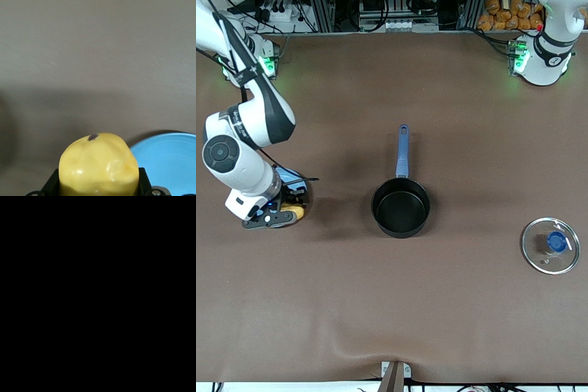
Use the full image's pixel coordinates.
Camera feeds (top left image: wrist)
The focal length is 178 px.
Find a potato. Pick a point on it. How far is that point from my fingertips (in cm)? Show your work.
Where the fingertips would meet: pixel (100, 175), depth ≈ 16.4 cm
Potato: pixel (98, 177), depth ≈ 12.1 cm
Ahead = object depth - fingertip depth = 12.1 - 16.4 = -4.3 cm
Right of the fingertips ≈ 0.2 cm
Down from the fingertips ≈ -1.4 cm
Distance = √(ahead² + right² + down²) = √((-4.3)² + 0.2² + (-1.4)²) = 4.5 cm
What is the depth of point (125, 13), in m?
0.25
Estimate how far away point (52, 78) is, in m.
0.28
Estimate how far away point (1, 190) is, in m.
0.31
